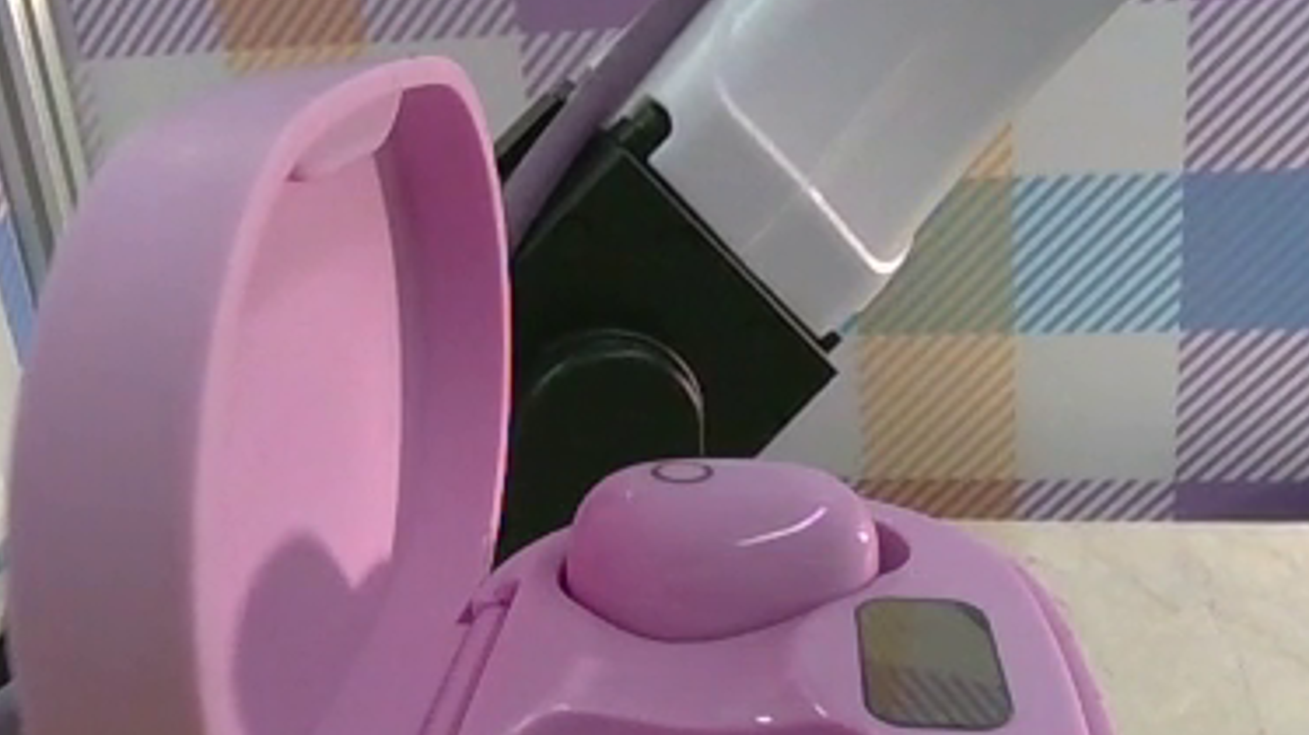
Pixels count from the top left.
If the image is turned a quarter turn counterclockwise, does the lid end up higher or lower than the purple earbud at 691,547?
lower
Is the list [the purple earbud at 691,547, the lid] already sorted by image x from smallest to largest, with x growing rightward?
no
